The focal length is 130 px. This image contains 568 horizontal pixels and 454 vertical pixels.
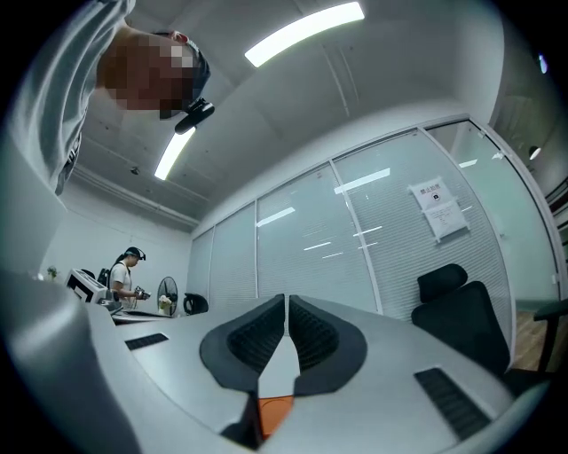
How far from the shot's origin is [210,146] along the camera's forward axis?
2.433 m

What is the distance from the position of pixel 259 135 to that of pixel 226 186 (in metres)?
1.354

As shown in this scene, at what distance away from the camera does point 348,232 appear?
1.123 metres

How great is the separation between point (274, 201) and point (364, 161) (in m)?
1.200

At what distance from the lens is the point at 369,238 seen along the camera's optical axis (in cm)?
100.3

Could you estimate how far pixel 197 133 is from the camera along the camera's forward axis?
2.112 m

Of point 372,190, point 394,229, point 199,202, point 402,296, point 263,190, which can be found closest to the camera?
point 402,296

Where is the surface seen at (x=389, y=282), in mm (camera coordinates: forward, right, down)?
(809, 773, 418)

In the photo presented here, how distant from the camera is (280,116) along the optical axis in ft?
6.929

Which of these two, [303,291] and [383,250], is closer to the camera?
[383,250]

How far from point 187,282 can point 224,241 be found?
1.742 meters

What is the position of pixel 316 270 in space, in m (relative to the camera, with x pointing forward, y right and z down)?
(1.166, 0.282, 0.405)

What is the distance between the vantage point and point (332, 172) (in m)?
1.437

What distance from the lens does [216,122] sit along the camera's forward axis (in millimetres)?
2025

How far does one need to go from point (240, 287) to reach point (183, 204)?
336.9cm

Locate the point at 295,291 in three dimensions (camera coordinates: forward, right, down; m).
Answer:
(1.201, 0.101, 0.620)

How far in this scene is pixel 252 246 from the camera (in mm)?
1742

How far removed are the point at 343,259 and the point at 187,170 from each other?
384.7 centimetres

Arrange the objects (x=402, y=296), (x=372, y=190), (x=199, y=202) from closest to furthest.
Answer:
(x=402, y=296)
(x=372, y=190)
(x=199, y=202)

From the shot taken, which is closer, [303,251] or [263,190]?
[303,251]

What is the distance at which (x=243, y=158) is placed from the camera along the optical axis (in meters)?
2.794

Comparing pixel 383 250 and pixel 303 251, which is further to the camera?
pixel 303 251

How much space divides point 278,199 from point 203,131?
220.9 centimetres
